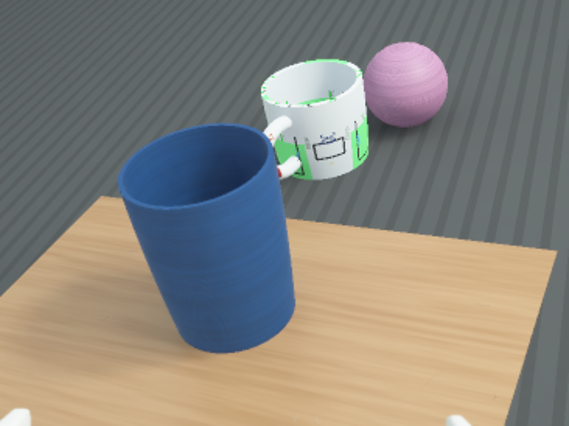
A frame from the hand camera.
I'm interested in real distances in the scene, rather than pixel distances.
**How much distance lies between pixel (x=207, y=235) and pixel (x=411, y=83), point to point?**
0.247 meters

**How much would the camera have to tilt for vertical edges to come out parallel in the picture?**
34 degrees

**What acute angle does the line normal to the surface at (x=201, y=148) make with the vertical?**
89 degrees

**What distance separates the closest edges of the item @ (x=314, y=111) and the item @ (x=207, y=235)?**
0.069 meters

